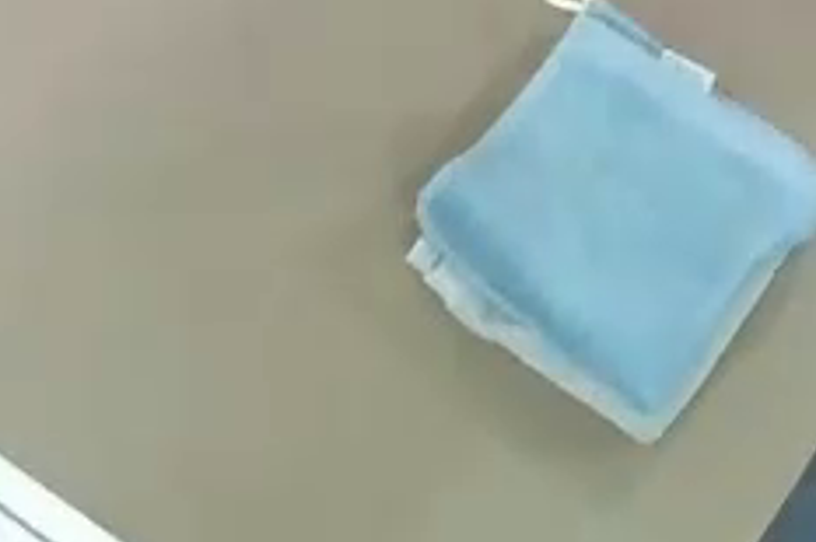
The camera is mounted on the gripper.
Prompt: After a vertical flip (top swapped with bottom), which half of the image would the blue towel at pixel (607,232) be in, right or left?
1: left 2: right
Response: 2: right

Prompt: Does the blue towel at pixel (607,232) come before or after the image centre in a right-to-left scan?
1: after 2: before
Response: 2: before

